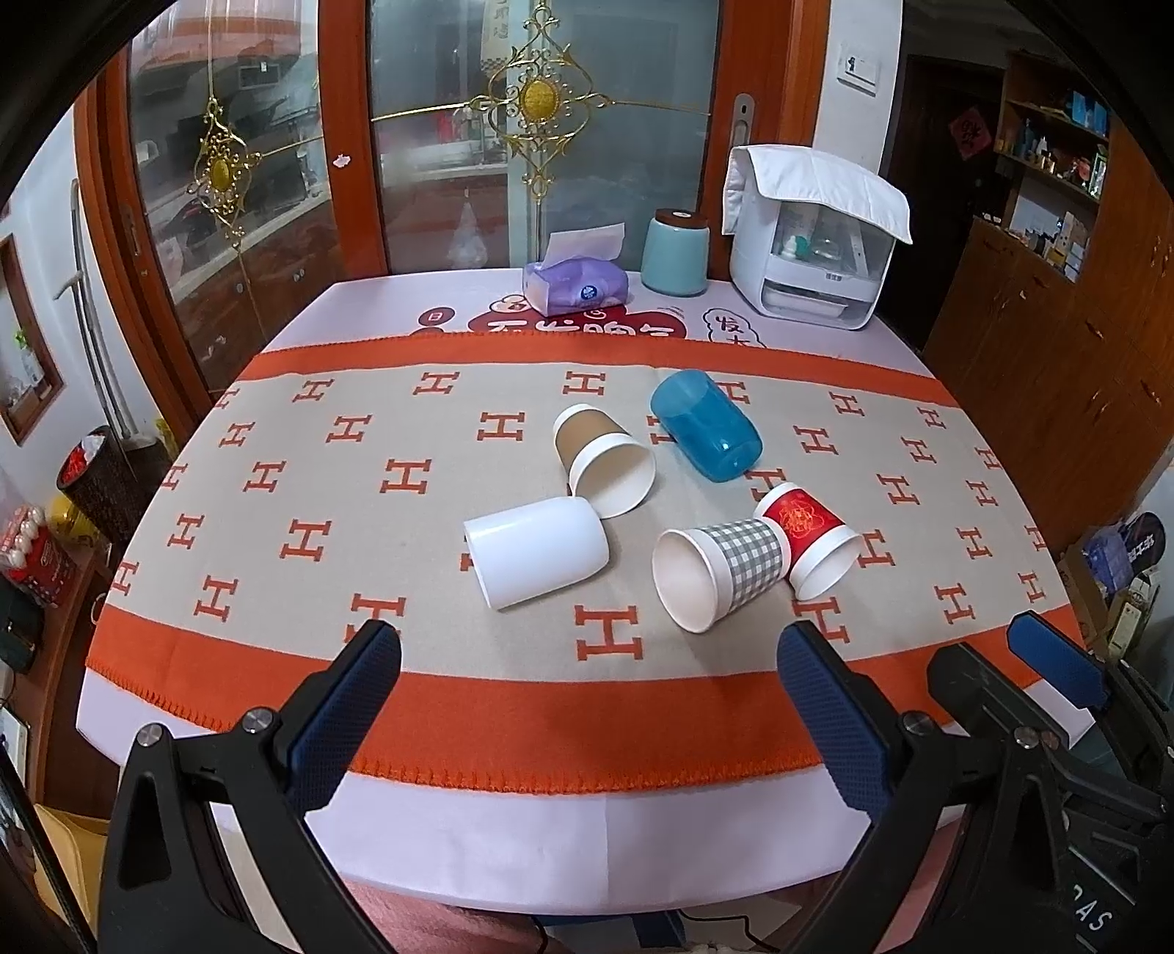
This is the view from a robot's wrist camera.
Suppose a hand passes sideways just in front of the lens, blocking the red cup @ (808, 540) later than the purple tissue pack. From which side, left or right, did it enter?
left

If a banner gradually covered the image from the top down, which of the purple tissue pack or the grey checked cup @ (723, 574) would be hidden first?
the purple tissue pack

If a second camera were placed far out along the first camera's view direction, facing back at it, which object would it see as closer, the white cup @ (540, 551) or the purple tissue pack?
the purple tissue pack

To widen the gap between the brown paper cup @ (604, 461) and the red cup @ (808, 540), which way in the picture should the brown paper cup @ (604, 461) be slid, left or right?
left

